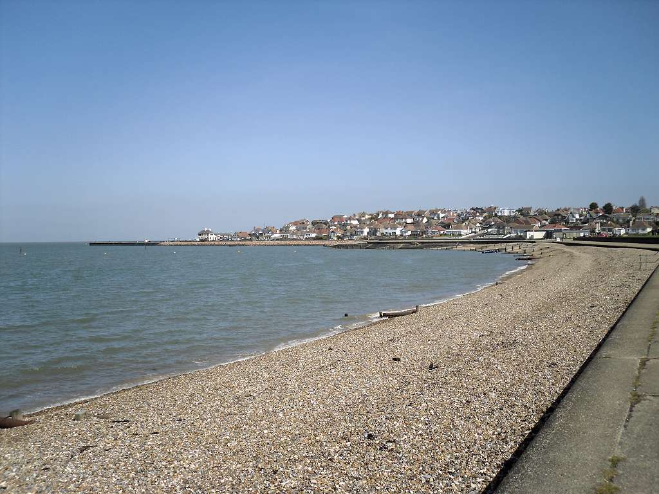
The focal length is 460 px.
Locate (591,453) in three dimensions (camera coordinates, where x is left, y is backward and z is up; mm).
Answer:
(-2956, -5254, -2331)

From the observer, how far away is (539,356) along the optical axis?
10070 mm

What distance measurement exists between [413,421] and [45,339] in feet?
51.7

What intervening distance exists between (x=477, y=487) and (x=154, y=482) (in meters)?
3.81

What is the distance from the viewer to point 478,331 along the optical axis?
45.5 feet

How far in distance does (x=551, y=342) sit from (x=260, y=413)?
741 centimetres

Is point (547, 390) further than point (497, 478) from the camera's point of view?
Yes

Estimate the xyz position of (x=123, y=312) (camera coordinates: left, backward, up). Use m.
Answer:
(10.32, -23.33, -3.31)

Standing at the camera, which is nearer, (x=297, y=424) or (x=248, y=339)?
(x=297, y=424)

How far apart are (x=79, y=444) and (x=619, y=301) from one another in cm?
1707

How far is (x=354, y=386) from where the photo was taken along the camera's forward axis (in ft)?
29.7

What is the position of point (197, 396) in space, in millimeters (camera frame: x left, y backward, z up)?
(2687, -9492, -3055)

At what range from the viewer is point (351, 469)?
5.57m

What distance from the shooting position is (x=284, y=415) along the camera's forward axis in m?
7.75

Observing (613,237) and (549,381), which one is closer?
(549,381)

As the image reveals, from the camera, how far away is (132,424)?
793 centimetres

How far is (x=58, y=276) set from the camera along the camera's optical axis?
156 ft

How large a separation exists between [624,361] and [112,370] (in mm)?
12399

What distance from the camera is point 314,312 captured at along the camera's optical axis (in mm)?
22250

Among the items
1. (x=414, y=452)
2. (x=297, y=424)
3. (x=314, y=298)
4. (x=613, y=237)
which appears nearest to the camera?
(x=414, y=452)

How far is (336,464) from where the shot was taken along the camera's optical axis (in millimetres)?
5723

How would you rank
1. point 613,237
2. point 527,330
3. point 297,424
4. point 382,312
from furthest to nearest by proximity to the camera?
point 613,237
point 382,312
point 527,330
point 297,424

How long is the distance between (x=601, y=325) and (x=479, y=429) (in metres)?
8.38
